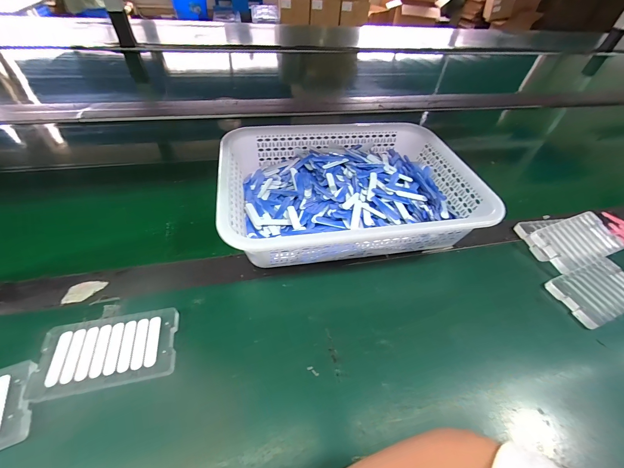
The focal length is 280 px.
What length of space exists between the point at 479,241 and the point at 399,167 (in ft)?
0.573

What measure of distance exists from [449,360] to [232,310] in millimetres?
253

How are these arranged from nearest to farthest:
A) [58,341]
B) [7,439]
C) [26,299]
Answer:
[7,439] → [58,341] → [26,299]

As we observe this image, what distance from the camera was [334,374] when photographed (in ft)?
0.947

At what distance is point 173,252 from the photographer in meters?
0.373

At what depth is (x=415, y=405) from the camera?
10.68 inches

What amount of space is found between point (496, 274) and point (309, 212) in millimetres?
282

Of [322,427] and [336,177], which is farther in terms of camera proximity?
[336,177]

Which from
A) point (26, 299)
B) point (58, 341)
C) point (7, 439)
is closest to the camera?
point (7, 439)

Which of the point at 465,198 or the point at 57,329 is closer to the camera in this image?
the point at 57,329

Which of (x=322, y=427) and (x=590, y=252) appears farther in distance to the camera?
(x=590, y=252)

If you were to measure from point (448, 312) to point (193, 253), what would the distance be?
13.54 inches

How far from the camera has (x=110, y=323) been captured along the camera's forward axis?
296mm

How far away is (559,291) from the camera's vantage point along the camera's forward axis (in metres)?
0.353

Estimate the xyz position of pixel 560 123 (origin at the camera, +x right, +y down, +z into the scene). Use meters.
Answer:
(1.292, -0.577, 1.451)

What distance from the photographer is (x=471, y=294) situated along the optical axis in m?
0.378

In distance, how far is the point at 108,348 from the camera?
279 millimetres

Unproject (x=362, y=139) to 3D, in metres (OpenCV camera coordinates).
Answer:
(0.091, -0.171, 0.503)

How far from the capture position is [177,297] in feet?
1.077

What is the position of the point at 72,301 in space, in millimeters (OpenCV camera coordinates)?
(-273, 77, 318)

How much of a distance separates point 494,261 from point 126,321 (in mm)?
482

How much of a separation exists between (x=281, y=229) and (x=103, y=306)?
0.227 meters

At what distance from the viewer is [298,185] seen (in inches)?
17.19
